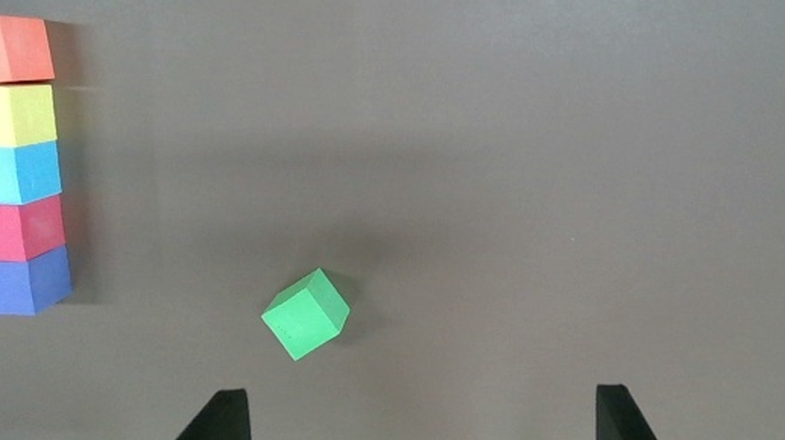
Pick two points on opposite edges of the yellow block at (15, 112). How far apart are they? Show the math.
True size ≈ 6.0 cm
Endpoints: (15, 85), (15, 146)
Apparent size = 146 − 85 = 61 px
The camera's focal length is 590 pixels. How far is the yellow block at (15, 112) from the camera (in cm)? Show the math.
Depth = focal length × true size / apparent size = 590 × 6.0 / 61 = 58.0 cm
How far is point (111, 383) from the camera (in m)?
0.699
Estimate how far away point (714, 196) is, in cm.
63.8
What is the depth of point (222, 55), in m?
0.615
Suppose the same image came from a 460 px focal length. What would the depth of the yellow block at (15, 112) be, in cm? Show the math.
Depth = focal length × true size / apparent size = 460 × 6.0 / 61 = 45.2 cm
